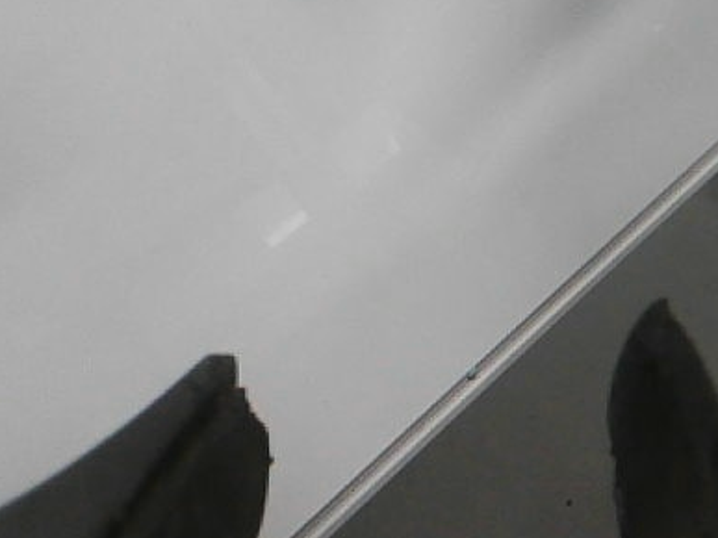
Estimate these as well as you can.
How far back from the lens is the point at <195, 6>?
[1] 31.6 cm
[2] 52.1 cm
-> 1
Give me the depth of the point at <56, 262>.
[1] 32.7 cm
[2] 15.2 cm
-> 1
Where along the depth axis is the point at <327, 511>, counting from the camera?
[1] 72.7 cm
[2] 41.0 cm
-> 2
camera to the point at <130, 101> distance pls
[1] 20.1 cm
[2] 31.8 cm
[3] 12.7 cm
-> 2
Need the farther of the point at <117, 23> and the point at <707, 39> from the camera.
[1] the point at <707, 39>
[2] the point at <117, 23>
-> 1
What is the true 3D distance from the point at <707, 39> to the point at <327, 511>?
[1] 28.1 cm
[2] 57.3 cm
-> 1
